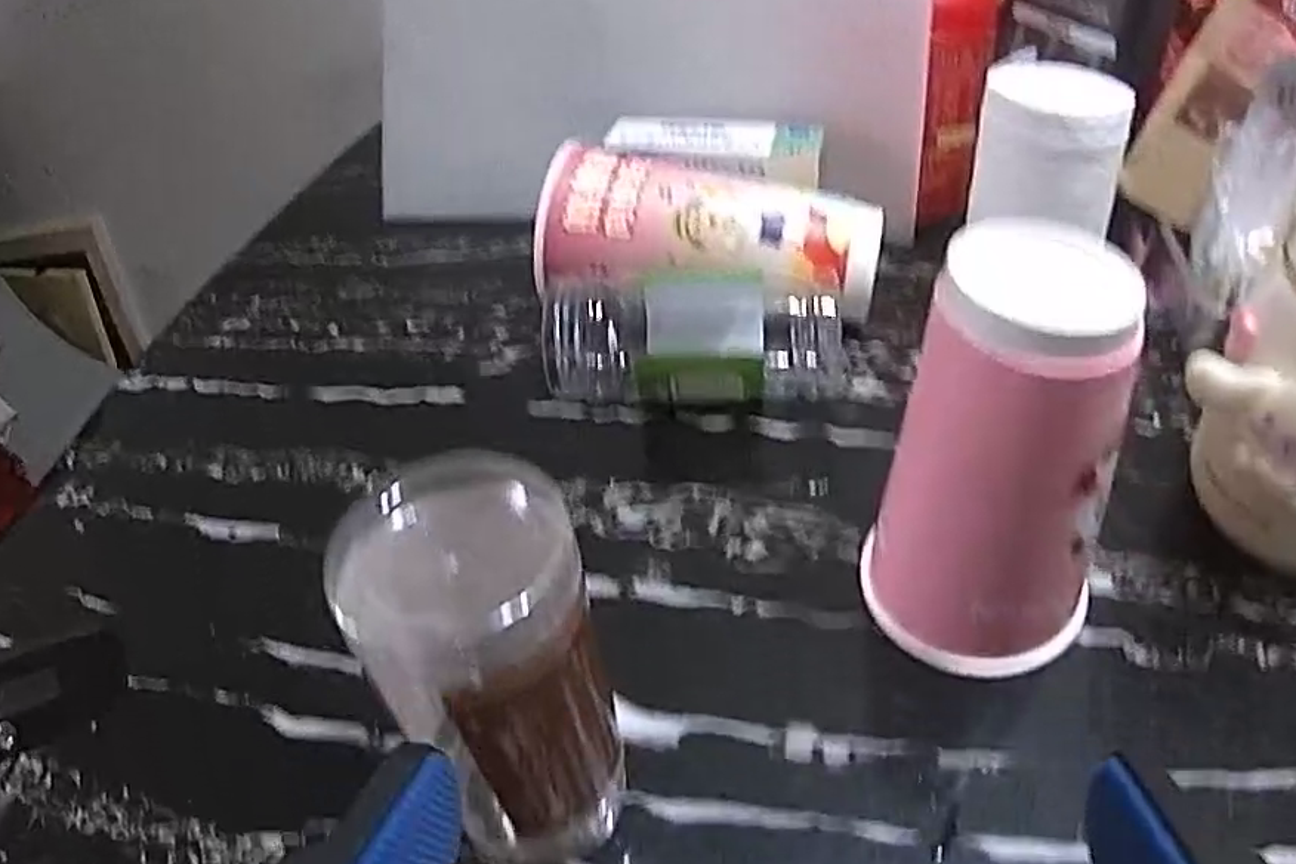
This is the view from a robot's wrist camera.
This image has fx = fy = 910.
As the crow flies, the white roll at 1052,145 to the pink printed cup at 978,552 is 0.22 metres.
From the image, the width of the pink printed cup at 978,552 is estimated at 0.07 metres.
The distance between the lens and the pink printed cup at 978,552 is 0.29 metres.
